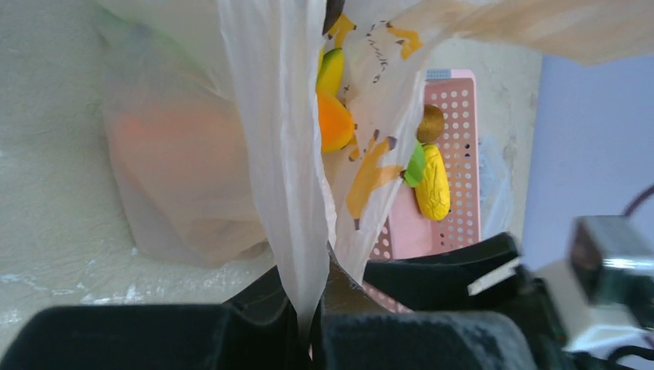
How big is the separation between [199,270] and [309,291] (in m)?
0.26

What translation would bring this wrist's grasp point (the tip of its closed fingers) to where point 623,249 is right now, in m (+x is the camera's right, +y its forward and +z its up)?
(0.160, 0.022, -0.008)

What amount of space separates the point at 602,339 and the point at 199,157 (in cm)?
28.7

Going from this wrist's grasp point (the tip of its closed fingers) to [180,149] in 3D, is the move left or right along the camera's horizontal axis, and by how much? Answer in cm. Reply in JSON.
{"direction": "left", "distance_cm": 11.3}

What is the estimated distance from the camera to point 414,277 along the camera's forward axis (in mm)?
253

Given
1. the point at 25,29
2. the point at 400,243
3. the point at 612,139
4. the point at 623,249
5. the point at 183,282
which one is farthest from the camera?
the point at 612,139

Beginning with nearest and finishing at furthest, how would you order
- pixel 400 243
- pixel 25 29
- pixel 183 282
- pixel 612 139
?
pixel 25 29 < pixel 183 282 < pixel 400 243 < pixel 612 139

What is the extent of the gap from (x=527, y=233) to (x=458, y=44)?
1.814ft

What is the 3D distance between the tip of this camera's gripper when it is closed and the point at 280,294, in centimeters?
6.6

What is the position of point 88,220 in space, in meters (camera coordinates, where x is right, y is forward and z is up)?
(-0.183, 0.245, -0.024)

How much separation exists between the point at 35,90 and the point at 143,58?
0.07 m

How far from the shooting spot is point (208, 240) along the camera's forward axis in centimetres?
29.5

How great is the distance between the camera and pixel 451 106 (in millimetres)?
484

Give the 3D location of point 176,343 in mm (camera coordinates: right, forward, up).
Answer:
(-14, 30, -14)

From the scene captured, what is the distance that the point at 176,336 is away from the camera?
0.03 metres

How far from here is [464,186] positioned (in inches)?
19.82

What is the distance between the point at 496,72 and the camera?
0.68 metres

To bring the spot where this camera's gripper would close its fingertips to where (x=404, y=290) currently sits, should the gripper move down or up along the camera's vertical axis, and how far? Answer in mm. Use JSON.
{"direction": "down", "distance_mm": 56}

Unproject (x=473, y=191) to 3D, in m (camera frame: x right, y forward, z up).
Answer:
(0.213, 0.496, -0.005)

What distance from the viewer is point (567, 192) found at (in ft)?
2.63

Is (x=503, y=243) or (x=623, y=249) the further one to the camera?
(x=503, y=243)

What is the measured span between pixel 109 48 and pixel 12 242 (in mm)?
151

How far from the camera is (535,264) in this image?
84.3cm

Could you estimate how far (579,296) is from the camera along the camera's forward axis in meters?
0.19

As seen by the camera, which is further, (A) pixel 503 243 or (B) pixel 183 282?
(B) pixel 183 282

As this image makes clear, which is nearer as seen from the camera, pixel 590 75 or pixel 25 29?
pixel 25 29

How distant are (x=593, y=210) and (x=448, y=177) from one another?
1.639 ft
